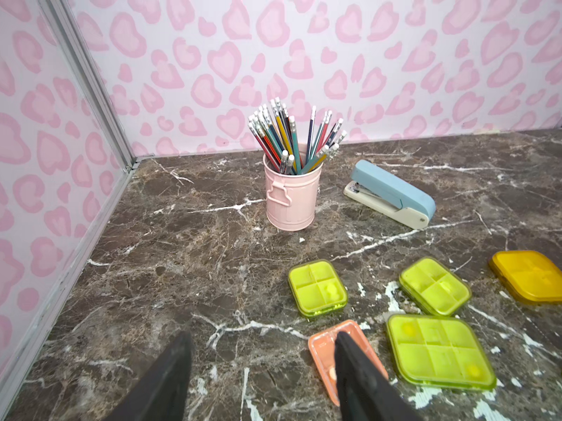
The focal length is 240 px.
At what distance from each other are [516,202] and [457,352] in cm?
35.9

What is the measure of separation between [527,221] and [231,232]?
520 millimetres

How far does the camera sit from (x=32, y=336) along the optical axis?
0.331m

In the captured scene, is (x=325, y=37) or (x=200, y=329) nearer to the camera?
(x=200, y=329)

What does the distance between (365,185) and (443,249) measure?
0.507ft

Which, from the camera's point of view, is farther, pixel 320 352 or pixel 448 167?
pixel 448 167

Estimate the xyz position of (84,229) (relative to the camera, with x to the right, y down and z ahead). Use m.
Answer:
(-0.420, 0.038, 0.469)

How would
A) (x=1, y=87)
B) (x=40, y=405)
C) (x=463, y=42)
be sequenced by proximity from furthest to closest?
(x=463, y=42) → (x=1, y=87) → (x=40, y=405)

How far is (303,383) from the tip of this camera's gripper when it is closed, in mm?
223

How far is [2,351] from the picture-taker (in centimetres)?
30.0

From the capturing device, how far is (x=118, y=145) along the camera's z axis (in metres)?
0.567

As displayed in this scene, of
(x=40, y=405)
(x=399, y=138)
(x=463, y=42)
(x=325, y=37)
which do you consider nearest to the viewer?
(x=40, y=405)

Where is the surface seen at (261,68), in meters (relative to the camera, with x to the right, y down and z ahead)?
(-0.047, -0.302, 0.532)

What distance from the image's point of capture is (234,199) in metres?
0.482

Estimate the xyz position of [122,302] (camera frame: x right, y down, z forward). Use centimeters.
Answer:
(-23.2, 12.7, 32.7)

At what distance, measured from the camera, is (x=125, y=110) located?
21.52 inches

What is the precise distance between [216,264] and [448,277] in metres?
0.337

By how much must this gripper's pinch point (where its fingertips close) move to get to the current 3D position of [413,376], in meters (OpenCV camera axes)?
(0.148, 0.116, 0.170)

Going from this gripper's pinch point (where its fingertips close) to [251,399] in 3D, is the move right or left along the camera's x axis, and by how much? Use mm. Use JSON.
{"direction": "left", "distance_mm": 26}

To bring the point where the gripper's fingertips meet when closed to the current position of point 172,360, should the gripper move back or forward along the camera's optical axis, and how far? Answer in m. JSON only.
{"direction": "back", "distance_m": 0.023}

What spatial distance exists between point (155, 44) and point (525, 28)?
79.2cm

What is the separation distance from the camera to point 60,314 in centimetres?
31.2

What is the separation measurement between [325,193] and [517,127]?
630mm

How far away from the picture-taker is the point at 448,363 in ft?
0.895

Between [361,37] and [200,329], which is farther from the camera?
[361,37]

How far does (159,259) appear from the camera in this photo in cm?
37.9

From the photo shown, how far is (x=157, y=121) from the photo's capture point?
1.879 feet
